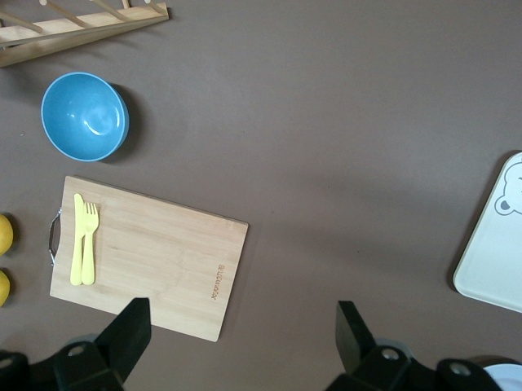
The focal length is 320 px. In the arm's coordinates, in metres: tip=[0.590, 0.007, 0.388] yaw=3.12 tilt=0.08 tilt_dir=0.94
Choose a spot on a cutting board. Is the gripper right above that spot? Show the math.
Cutting board: at (169, 252)
Spot straight below the gripper: (267, 200)
Gap right in the image ≈ -0.177 m
Gap up in the image ≈ -0.091 m
Image right, in the arm's axes = (cos(yaw), sin(yaw)) = (cos(3.12), sin(3.12)) = (-1.000, 0.022)
Image up, in the arm's axes = (-sin(yaw), cos(yaw)) = (-0.022, -1.000)
Move = gap right × image right + gap up × image up = -0.177 × (-1.000, 0.022) + (-0.091) × (-0.022, -1.000) = (0.179, 0.087) m
Goal = tip + move = (0.590, 0.007) + (0.179, 0.087) = (0.769, 0.094) m
Length of the move = √(0.179² + 0.087²) = 0.199 m
Lined up (within 0.02 m)? 0.199 ≥ 0.02, so no
